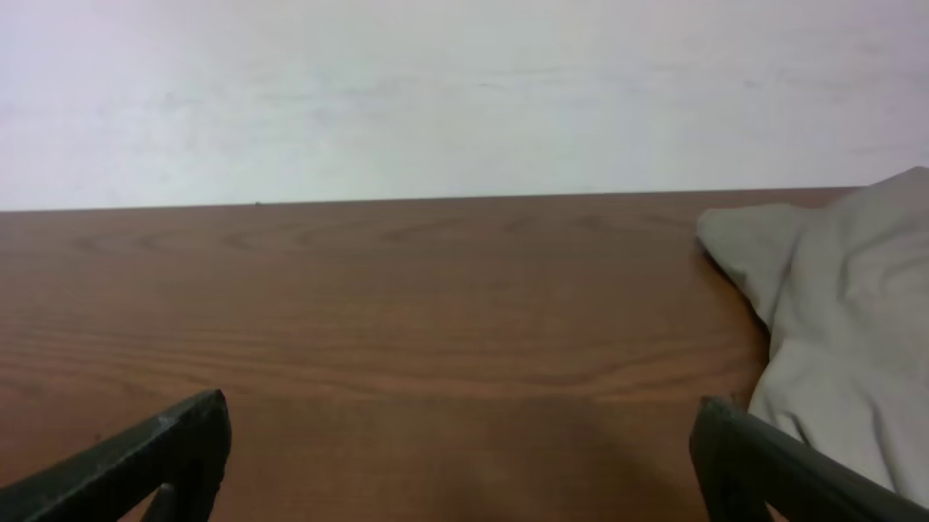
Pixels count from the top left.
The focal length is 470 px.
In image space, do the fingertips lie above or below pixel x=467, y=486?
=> above
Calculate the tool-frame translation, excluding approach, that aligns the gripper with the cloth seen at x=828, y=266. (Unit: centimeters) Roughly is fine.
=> right by 27 and down by 8
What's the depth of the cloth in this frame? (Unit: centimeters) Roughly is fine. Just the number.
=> 34
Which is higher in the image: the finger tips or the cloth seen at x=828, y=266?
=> the cloth seen at x=828, y=266
